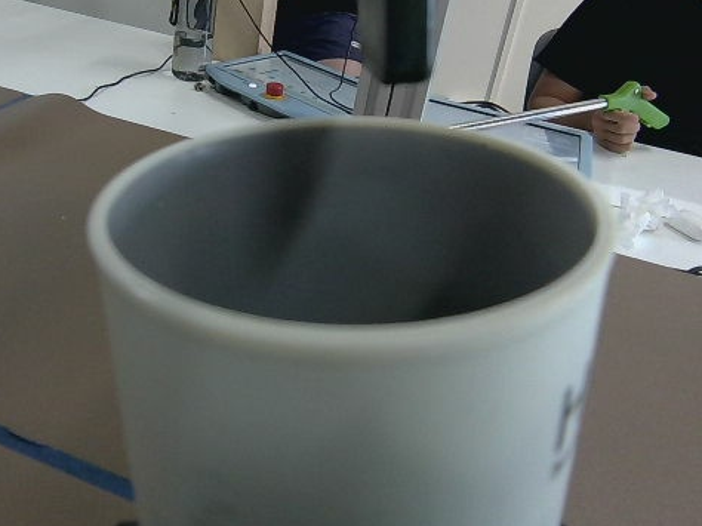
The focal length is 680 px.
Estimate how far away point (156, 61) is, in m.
1.294
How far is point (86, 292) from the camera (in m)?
0.463
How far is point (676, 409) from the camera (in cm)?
43.6
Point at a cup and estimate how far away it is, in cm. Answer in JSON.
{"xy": [353, 383], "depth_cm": 8.1}
